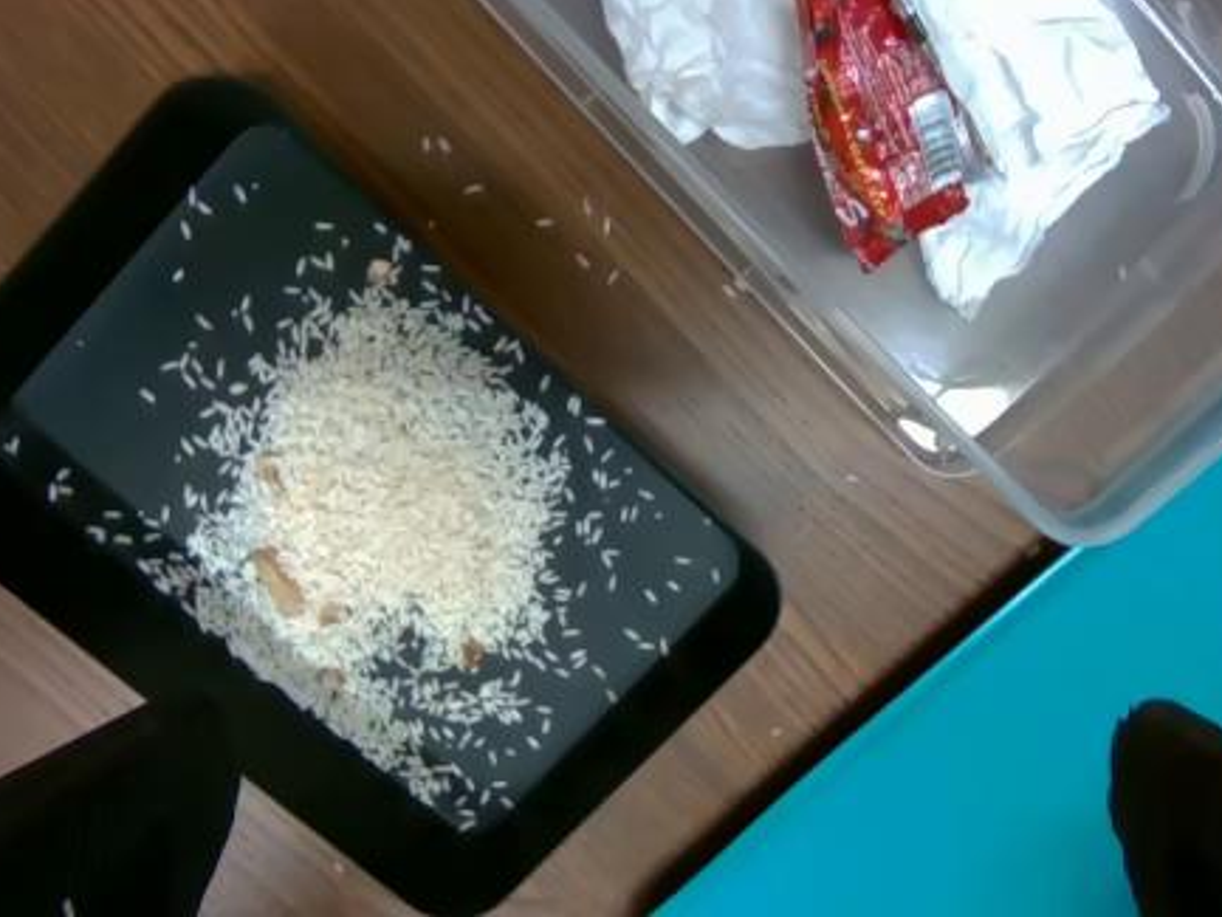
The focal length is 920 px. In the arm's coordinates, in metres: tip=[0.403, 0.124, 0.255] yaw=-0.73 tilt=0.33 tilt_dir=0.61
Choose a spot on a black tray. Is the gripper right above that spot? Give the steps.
Black tray: pixel (21, 410)
Going straight down, the gripper lands at: (624, 404)
Error right in the picture ≈ -0.226 m
Error up in the picture ≈ -0.002 m
Picture right, in the arm's axes = (cos(yaw), sin(yaw)) = (cos(-0.73), sin(-0.73)) = (0.745, -0.667)
Picture up, in the arm's axes = (-sin(yaw), cos(yaw)) = (0.667, 0.745)
Move = error right * picture right + error up * picture up = -0.226 * (0.745, -0.667) + (-0.002) * (0.667, 0.745) = (-0.170, 0.149) m
Target = tip + move = (0.403, 0.124) + (-0.170, 0.149) = (0.233, 0.273) m
Length of the move = sqrt((-0.170)^2 + 0.149^2) = 0.226 m
Lined up (within 0.02 m)? 0.226 >= 0.02, so no
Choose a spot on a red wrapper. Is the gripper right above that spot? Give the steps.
Red wrapper: pixel (887, 114)
Going straight down, the gripper lands at: (624, 404)
Error right in the picture ≈ 0.089 m
Error up in the picture ≈ 0.106 m
Picture right, in the arm's axes = (cos(yaw), sin(yaw)) = (cos(-0.73), sin(-0.73)) = (0.745, -0.667)
Picture up, in the arm's axes = (-sin(yaw), cos(yaw)) = (0.667, 0.745)
Move = error right * picture right + error up * picture up = 0.089 * (0.745, -0.667) + 0.106 * (0.667, 0.745) = (0.137, 0.020) m
Target = tip + move = (0.403, 0.124) + (0.137, 0.020) = (0.540, 0.144) m
Length of the move = sqrt(0.137^2 + 0.020^2) = 0.138 m
Lined up (within 0.02 m)? 0.138 >= 0.02, so no
